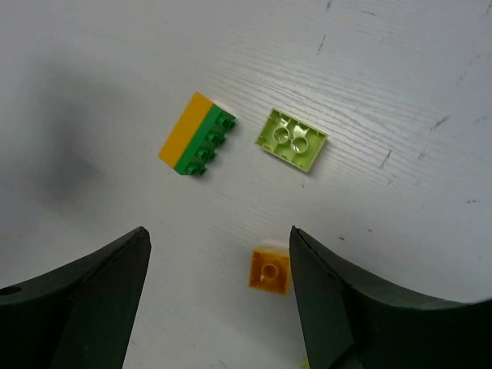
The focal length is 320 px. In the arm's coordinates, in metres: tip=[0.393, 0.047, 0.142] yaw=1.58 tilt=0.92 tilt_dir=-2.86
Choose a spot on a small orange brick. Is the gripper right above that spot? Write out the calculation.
Small orange brick: pixel (270, 270)
Where the gripper would land: (276, 217)
Error right in the image ≈ -0.001 m
Error up in the image ≈ -0.041 m
Image right, in the arm's axes = (cos(yaw), sin(yaw)) = (cos(1.58), sin(1.58)) = (-0.009, 1.000)
Image up, in the arm's axes = (-sin(yaw), cos(yaw)) = (-1.000, -0.009)
Move = error right · image right + error up · image up = -0.001 · (-0.009, 1.000) + (-0.041) · (-1.000, -0.009) = (0.041, -0.001) m
New position = tip + move = (0.393, 0.047) + (0.041, -0.001) = (0.434, 0.046) m
Length of the move = √(0.041² + (-0.001)²) = 0.041 m
Lined up (within 0.02 m)? 0.041 ≥ 0.02, so no
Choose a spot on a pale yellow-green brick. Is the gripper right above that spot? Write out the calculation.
Pale yellow-green brick: pixel (292, 140)
Where the gripper would land: (276, 217)
Error right in the image ≈ 0.017 m
Error up in the image ≈ 0.061 m
Image right, in the arm's axes = (cos(yaw), sin(yaw)) = (cos(1.58), sin(1.58)) = (-0.009, 1.000)
Image up, in the arm's axes = (-sin(yaw), cos(yaw)) = (-1.000, -0.009)
Move = error right · image right + error up · image up = 0.017 · (-0.009, 1.000) + 0.061 · (-1.000, -0.009) = (-0.061, 0.016) m
New position = tip + move = (0.393, 0.047) + (-0.061, 0.016) = (0.332, 0.063) m
Length of the move = √((-0.061)² + 0.016²) = 0.063 m
Lined up (within 0.02 m)? 0.063 ≥ 0.02, so no
